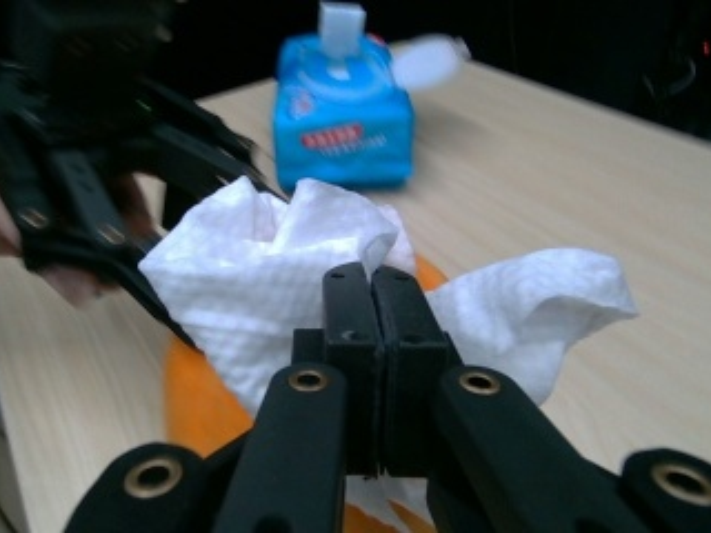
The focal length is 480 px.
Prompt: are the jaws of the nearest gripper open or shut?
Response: They're shut, or very nearly so.

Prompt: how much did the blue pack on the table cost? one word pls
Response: Unknown

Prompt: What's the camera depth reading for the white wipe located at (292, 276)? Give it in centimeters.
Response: 10.5 cm.

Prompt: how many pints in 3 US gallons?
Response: 3 US gallons is 24 US pints.

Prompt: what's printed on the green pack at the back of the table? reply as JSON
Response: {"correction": "the pack at the back is blue, not green", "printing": "a red label with pale lettering, too blurry to read"}

